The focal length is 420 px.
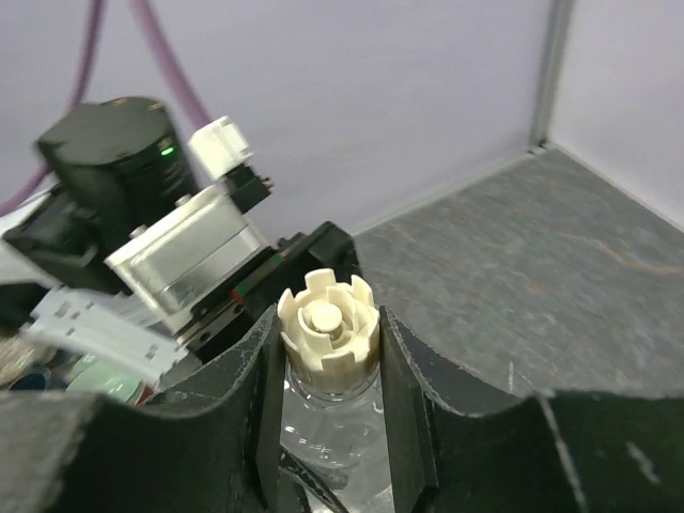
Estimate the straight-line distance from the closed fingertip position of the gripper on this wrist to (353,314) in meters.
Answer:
0.022

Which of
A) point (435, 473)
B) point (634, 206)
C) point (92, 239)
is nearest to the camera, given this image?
point (435, 473)

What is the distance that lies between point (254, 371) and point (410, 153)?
0.786m

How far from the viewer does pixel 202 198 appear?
0.152 meters

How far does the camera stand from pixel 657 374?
21.38 inches

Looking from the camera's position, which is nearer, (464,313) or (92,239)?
(92,239)

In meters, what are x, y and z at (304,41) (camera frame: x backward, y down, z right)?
(-0.609, -0.317, -0.053)

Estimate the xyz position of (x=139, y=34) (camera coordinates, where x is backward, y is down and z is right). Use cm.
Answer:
(-52.7, -28.4, -25.6)

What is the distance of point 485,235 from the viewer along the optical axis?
2.467ft

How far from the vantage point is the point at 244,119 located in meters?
0.652

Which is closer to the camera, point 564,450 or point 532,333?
point 564,450

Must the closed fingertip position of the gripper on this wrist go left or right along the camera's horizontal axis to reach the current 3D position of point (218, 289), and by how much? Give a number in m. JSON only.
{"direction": "left", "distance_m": 0.055}

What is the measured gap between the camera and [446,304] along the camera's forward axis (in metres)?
0.677

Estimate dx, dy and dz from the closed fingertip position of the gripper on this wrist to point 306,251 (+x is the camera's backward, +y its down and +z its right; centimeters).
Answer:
(-5.7, -2.4, -1.5)

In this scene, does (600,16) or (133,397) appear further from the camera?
(600,16)

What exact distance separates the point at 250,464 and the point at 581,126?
0.927 metres

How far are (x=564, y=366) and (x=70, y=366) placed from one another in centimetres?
80.6

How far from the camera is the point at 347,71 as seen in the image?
2.183ft

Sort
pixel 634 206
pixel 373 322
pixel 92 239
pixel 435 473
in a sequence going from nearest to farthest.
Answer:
pixel 435 473 < pixel 373 322 < pixel 92 239 < pixel 634 206

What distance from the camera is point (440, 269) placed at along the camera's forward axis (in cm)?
72.4

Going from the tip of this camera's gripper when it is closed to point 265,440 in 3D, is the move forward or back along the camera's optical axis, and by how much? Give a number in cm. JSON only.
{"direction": "back", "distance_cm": 5.4}

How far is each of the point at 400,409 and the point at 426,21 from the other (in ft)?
2.327

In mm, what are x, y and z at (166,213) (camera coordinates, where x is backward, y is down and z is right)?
(-225, -24, -94)

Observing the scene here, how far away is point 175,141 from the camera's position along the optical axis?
207mm

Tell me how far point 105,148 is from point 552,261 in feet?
2.221

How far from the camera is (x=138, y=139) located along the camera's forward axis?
19.9cm

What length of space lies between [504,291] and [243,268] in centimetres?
56.6
